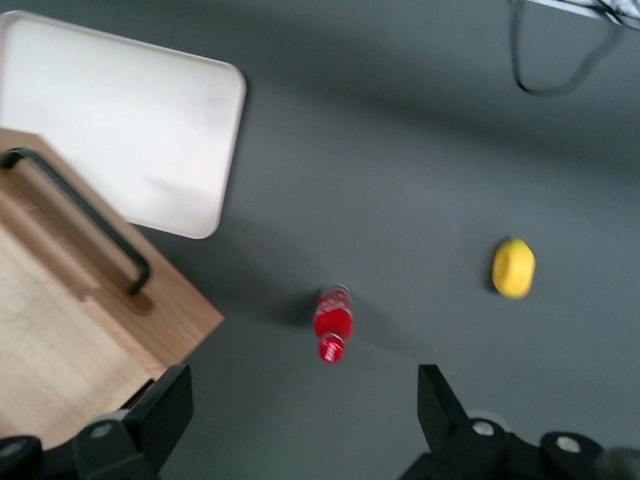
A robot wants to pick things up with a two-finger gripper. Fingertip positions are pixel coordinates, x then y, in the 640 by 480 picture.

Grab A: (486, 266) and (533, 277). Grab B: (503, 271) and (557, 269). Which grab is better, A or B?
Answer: A

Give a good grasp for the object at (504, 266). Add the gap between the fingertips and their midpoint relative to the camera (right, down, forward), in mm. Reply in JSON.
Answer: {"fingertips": [[487, 286], [535, 250]], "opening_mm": 87, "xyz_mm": [281, 42, 579]}

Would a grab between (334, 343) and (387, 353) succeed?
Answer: No

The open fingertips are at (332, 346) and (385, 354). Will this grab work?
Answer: No

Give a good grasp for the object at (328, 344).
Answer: [[305, 331], [358, 340]]

